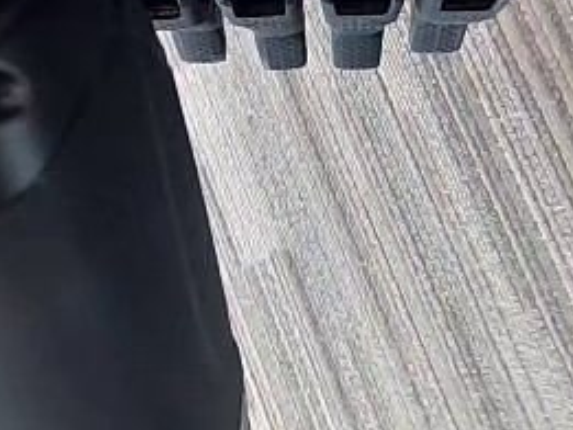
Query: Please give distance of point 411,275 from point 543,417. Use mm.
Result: 162mm
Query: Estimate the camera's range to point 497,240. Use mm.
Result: 589mm
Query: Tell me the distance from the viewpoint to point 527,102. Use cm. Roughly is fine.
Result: 57cm
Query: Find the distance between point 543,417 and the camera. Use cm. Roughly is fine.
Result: 58cm
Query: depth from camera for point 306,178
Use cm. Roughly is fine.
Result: 67cm
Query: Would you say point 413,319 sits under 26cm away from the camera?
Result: no
